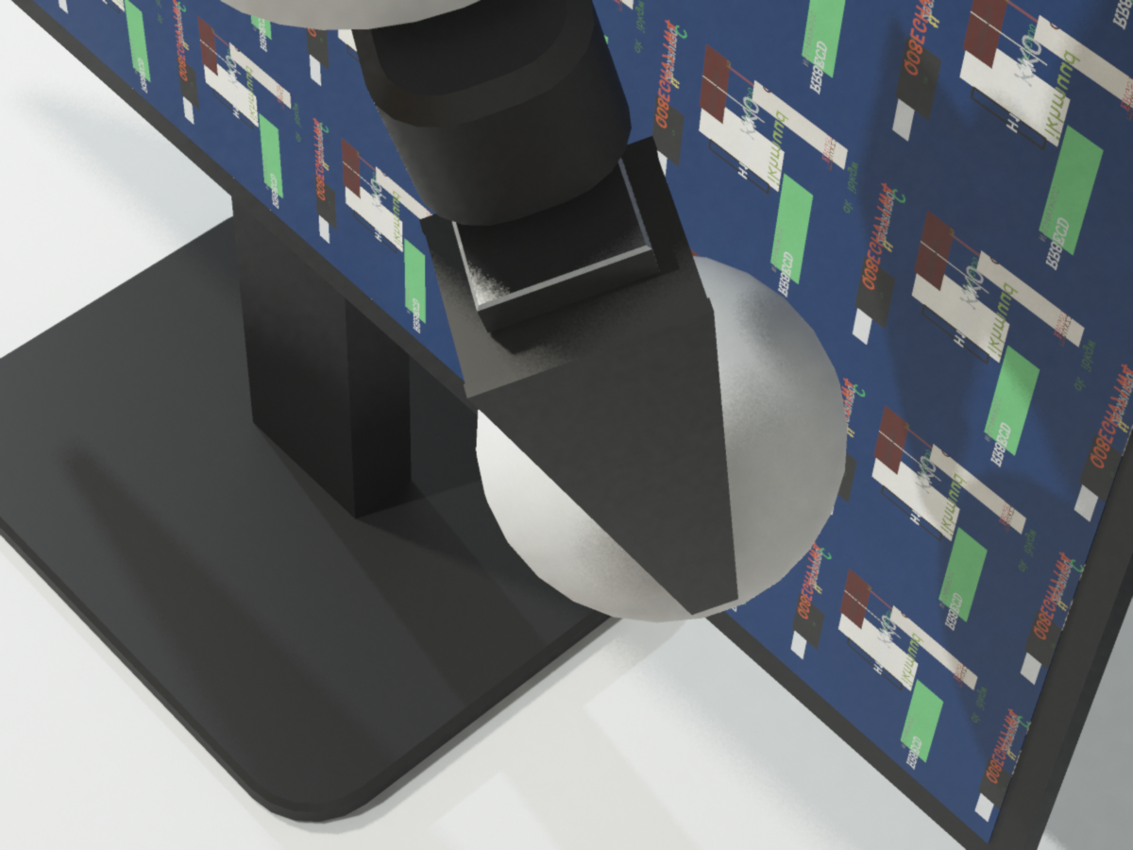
Operator: Can you tell if point 839,263 is more than 780 mm away from the camera? (Y/N)
Robot: N.
Operator: Can you tell if point 167,284 is more than 580 mm away from the camera? (Y/N)
Robot: Y.
Operator: Can you tell if point 417,726 is more than 2000 mm away from the camera? (Y/N)
Robot: N.
Operator: Can you tell if point 390,471 is more than 1000 mm away from the camera? (Y/N)
Robot: N.
Operator: Can you tell if point 747,360 is more than 800 mm away from the camera? (Y/N)
Robot: N.
Operator: Can you tell if point 601,304 is more than 200 mm away from the camera? (Y/N)
Robot: Y.
Operator: What's the camera depth reading for point 562,624? A rough figure will do.
Robot: Point 562,624 sits about 842 mm away.
Operator: what's the real distance point 601,304 to point 747,360
A rough figure will do.
Robot: My estimate is 107 mm.
